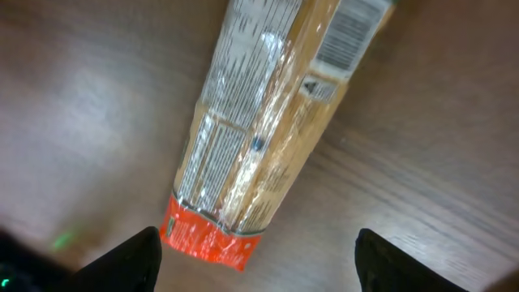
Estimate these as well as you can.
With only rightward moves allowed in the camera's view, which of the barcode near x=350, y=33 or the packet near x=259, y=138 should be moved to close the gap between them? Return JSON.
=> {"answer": "the packet"}
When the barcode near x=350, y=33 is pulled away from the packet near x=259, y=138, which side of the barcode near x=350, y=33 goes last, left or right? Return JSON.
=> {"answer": "left"}
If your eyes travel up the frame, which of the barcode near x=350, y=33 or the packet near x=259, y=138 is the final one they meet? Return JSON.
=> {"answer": "the barcode"}
